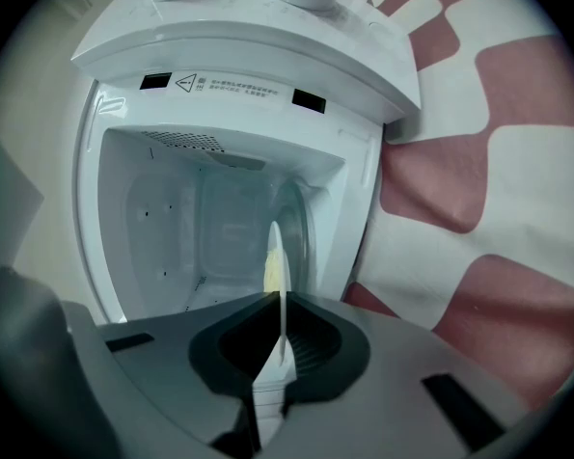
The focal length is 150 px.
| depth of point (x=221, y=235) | 0.338m. |
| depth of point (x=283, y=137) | 0.077m. |
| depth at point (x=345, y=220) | 0.105m. |
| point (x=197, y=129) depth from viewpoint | 0.070m. |
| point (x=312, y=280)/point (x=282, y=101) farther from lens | Point (x=312, y=280). |
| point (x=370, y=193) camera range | 0.103m. |
